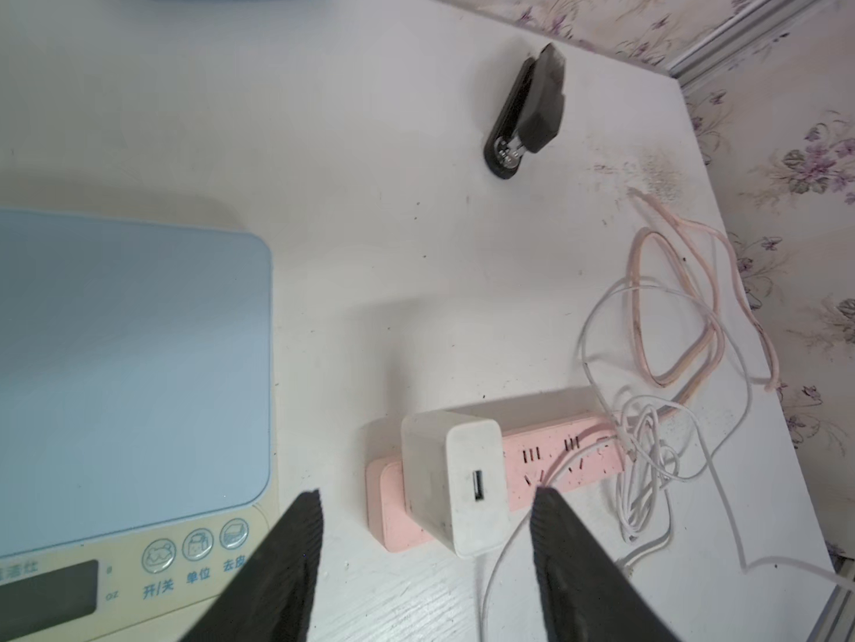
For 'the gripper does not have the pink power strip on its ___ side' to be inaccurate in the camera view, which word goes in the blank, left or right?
right

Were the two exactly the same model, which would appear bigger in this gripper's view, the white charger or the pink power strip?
the white charger

